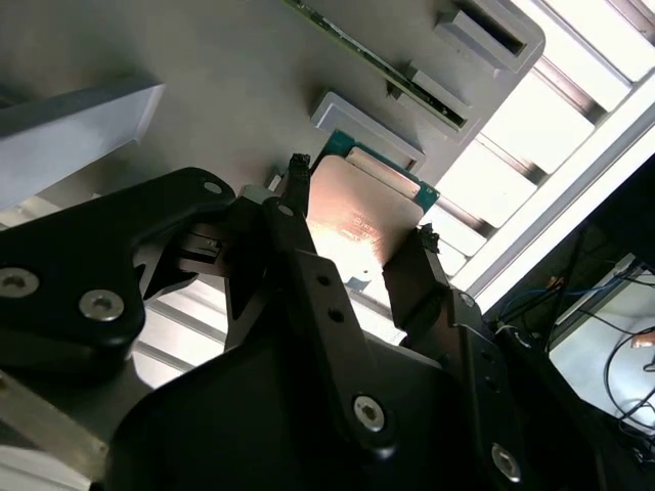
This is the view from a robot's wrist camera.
point (596, 444) camera depth	8.0 cm
sensor-to-point (261, 289) distance	9.6 cm
sensor-to-point (236, 110) distance	20.0 cm
camera-nearest of point (330, 382) and point (565, 142)	point (330, 382)
point (256, 103) depth (from camera)	19.8 cm
point (596, 444) to point (256, 103) dist	18.3 cm
point (184, 40) range from camera	18.5 cm
point (236, 110) to point (261, 289) straight line	13.2 cm
